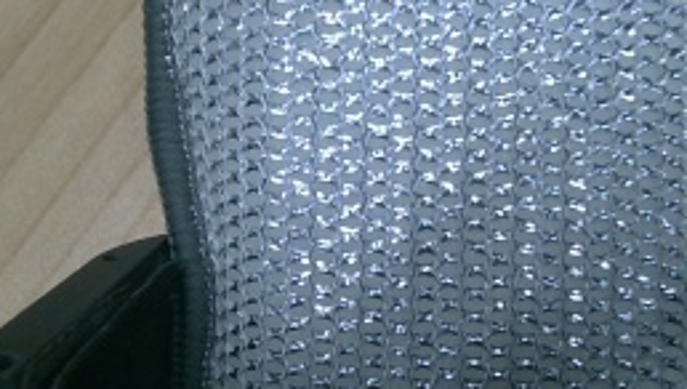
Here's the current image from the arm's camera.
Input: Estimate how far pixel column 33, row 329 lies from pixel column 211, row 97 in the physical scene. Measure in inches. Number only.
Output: 1.4
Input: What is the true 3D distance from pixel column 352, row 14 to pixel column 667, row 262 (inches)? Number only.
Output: 2.2
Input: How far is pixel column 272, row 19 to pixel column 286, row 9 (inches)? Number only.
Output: 0.1
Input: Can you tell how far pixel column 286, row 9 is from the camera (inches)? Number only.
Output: 3.1
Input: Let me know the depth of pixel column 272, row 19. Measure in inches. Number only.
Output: 3.1
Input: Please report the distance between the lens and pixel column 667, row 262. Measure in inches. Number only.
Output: 3.0
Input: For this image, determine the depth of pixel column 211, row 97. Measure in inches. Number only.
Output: 3.2
